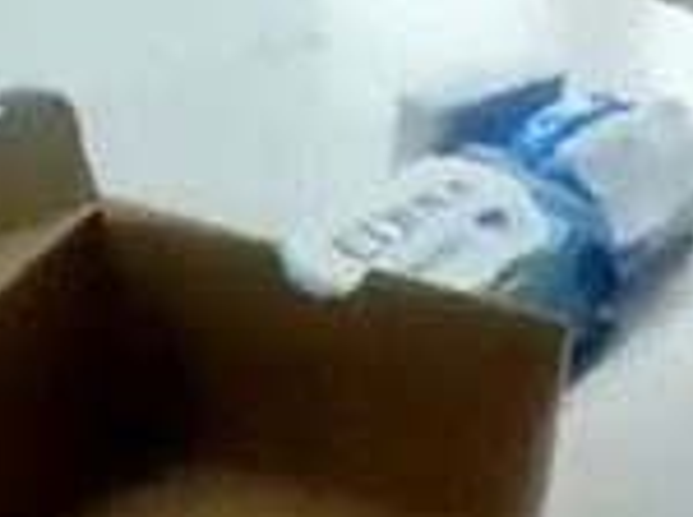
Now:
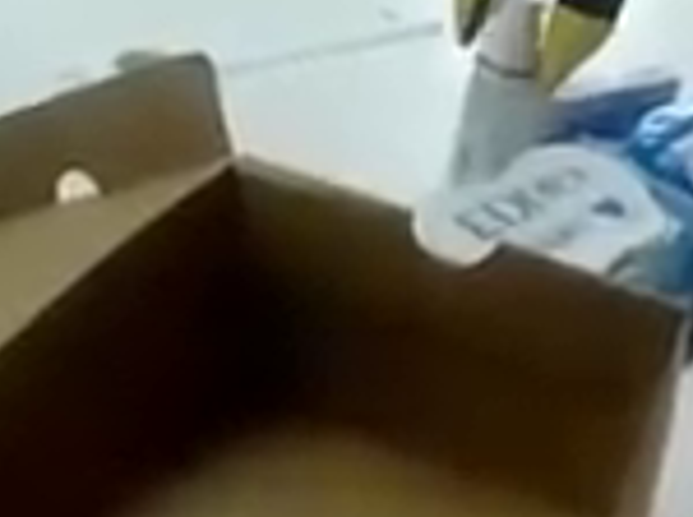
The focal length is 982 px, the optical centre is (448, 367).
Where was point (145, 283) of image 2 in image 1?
[16, 338]
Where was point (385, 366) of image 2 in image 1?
[268, 400]
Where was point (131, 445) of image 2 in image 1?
[20, 499]
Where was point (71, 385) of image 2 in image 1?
out of view
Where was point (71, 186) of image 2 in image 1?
out of view
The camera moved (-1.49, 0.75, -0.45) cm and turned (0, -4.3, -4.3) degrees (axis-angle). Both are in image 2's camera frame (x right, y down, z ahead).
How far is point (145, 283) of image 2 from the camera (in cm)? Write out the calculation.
Same point in image 1: (16, 338)
Lens distortion: too large to triangulate
Depth ≈ 27.2 cm
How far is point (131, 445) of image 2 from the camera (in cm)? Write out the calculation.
Same point in image 1: (20, 499)
Lens distortion: too large to triangulate
Depth ≈ 29.4 cm
